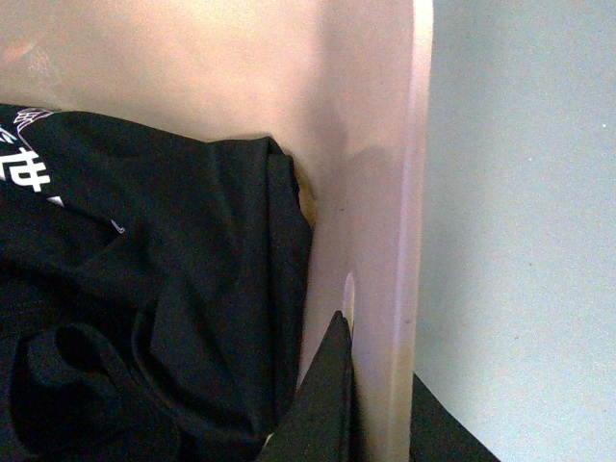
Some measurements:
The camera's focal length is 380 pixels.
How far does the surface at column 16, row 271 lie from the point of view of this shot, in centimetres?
21.6
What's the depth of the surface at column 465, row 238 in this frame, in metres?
0.319
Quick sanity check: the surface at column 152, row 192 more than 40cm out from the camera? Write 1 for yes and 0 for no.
0
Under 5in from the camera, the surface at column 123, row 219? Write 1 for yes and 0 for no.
0
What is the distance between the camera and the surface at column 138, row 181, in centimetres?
20.6
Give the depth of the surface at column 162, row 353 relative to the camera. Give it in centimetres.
19.5
